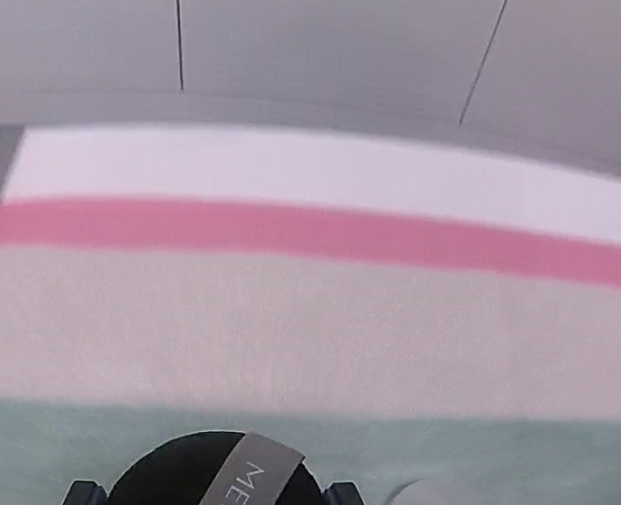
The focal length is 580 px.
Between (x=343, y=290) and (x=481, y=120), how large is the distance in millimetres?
783

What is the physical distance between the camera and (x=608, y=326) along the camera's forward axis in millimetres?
294

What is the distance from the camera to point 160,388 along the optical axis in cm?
23.3

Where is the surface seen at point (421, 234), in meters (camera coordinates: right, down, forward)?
(0.059, -0.011, 0.306)

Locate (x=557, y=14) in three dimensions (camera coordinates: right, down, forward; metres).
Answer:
(0.386, -0.373, 0.775)

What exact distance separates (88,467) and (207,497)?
12.9 cm

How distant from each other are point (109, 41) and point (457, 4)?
52.9 centimetres

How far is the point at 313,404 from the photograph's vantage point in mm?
240

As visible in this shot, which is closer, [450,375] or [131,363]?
[131,363]

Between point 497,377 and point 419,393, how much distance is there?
0.043 metres

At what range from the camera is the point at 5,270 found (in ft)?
0.841

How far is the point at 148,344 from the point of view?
0.245 metres

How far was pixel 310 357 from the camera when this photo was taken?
25.3 centimetres

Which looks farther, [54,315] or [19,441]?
[54,315]

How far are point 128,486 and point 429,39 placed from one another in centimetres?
85.2

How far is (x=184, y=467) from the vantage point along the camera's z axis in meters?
0.110

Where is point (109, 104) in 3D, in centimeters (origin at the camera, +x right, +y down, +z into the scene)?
(-33.6, -26.6, 93.5)

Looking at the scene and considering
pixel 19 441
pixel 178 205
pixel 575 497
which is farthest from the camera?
pixel 178 205

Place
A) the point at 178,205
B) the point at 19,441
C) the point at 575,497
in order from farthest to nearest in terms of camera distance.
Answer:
the point at 178,205 > the point at 575,497 > the point at 19,441

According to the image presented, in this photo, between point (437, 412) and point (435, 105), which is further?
point (435, 105)

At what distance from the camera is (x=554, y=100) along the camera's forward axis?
91.0 centimetres

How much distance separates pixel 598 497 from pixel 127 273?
0.253 metres

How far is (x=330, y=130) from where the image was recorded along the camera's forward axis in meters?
0.994
